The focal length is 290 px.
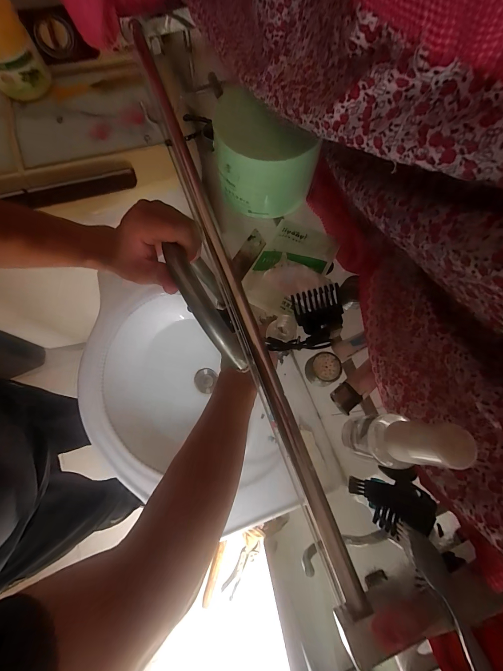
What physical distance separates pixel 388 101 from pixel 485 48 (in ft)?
0.131

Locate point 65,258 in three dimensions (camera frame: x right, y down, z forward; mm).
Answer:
(-217, -90, 339)

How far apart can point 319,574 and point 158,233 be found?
4.794 feet

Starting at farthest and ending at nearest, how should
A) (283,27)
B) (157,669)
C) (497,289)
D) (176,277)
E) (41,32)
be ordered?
(157,669) → (41,32) → (176,277) → (283,27) → (497,289)

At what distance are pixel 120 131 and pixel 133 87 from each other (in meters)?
0.138

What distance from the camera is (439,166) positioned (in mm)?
117

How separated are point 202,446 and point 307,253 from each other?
24.0cm

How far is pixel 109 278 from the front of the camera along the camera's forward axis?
67.4 centimetres

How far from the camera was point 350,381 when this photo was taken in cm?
21.4

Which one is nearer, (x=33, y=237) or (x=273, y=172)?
(x=273, y=172)

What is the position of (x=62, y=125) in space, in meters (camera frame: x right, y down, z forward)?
(-0.419, -0.465, 0.642)

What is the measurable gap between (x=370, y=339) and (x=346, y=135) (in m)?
0.123

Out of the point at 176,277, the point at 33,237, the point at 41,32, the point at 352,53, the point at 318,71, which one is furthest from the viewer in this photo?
the point at 41,32

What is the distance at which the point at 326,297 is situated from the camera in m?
0.236

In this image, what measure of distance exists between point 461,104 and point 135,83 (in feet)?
2.813

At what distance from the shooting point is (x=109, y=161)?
64.9 centimetres

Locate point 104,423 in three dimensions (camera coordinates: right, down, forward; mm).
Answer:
(-288, 172, 568)

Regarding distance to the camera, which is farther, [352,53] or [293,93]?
[293,93]

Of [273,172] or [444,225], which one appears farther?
[273,172]

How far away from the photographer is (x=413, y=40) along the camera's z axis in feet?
0.345

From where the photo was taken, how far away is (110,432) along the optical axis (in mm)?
564

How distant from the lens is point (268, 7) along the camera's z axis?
0.620 feet

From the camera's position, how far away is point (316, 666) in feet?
3.459
